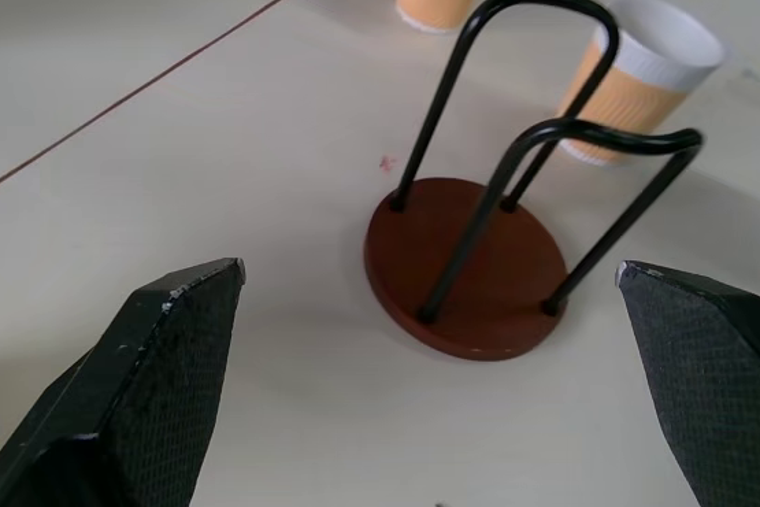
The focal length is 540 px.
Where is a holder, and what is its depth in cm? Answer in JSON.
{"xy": [486, 296], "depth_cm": 25.6}
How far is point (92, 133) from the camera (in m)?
0.268
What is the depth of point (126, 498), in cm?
6.0
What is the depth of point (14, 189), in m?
0.239
